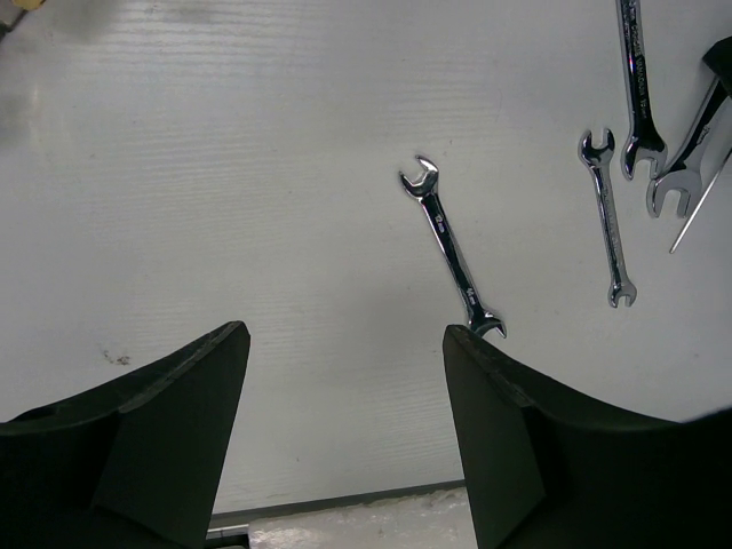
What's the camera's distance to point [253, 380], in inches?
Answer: About 12.2 inches.
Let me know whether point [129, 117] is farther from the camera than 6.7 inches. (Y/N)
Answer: Y
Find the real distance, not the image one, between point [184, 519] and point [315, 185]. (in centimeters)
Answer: Best guess: 20.9 centimeters.
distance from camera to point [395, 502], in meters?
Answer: It's 0.362 meters away.
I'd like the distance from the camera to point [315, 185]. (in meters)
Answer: Around 0.275 meters.
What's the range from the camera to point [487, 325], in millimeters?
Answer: Estimated at 323 millimeters.
